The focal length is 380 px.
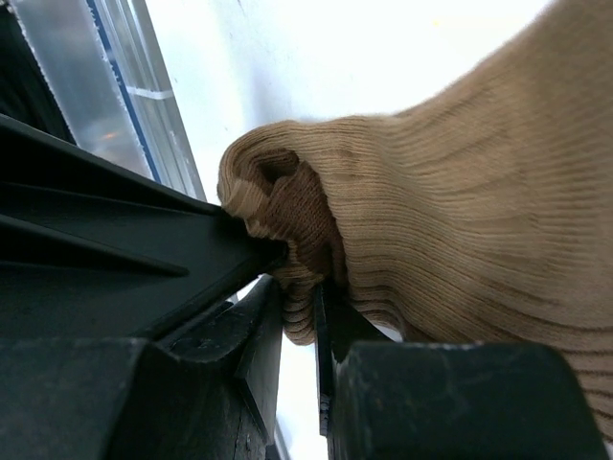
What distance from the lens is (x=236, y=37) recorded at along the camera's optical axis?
5.17 inches

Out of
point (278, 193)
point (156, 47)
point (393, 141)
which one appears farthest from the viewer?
point (156, 47)

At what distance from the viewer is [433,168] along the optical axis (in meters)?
0.08

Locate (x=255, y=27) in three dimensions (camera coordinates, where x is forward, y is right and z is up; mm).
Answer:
(120, -19, 64)

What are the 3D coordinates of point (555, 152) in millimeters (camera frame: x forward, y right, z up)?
(61, 39, 12)

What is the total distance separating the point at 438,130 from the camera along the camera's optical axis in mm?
77

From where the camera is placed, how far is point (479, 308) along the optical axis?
3.38 inches

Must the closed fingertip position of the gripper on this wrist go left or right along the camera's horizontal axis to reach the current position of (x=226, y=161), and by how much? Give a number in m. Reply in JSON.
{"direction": "left", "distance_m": 0.021}

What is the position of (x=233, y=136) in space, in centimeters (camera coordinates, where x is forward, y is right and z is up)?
(16.7, -3.6, 4.1)

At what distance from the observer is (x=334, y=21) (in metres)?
0.09

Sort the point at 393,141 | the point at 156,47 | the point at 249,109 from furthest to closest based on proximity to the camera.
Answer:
the point at 156,47
the point at 249,109
the point at 393,141

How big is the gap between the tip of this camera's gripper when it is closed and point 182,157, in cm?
12.9

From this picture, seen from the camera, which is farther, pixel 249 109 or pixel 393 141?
pixel 249 109

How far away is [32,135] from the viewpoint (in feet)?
0.26

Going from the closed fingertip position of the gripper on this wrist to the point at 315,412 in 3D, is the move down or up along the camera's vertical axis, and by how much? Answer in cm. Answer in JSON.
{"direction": "down", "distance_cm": 10.4}

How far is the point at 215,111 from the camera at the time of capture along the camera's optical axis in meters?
0.17

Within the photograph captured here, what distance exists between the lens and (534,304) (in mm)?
75

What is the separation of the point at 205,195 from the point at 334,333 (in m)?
0.17

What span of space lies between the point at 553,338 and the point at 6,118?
0.401ft

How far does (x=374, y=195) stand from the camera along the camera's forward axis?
0.322 ft

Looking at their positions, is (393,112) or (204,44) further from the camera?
(204,44)

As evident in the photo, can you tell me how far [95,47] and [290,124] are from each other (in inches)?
9.36

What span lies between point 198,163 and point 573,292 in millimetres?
193

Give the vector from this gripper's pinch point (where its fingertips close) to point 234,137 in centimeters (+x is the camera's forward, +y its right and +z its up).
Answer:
(1.7, -3.0, 5.8)

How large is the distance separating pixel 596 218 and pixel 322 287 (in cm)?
7.4

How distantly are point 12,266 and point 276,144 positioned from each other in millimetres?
69

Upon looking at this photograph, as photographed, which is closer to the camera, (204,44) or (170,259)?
(170,259)
